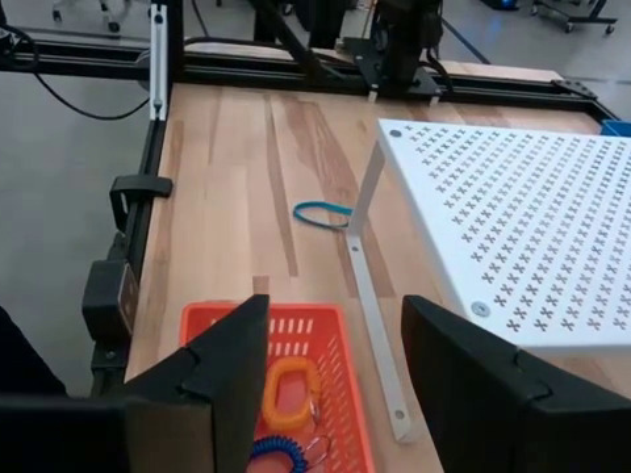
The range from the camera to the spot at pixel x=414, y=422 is 319 mm.
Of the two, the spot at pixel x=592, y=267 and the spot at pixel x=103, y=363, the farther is the spot at pixel x=103, y=363.
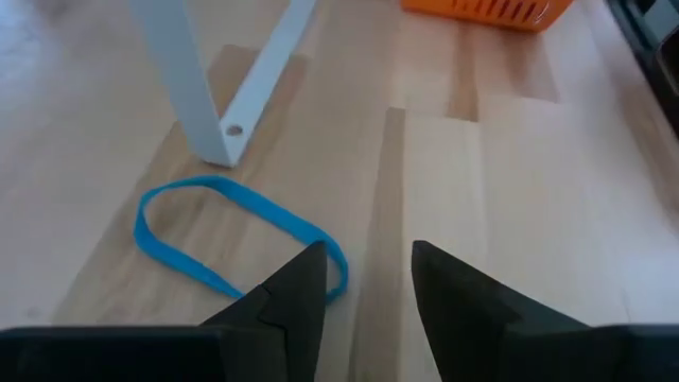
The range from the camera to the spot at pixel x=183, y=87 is 104 mm.
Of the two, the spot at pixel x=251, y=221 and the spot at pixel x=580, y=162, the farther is the spot at pixel x=580, y=162.
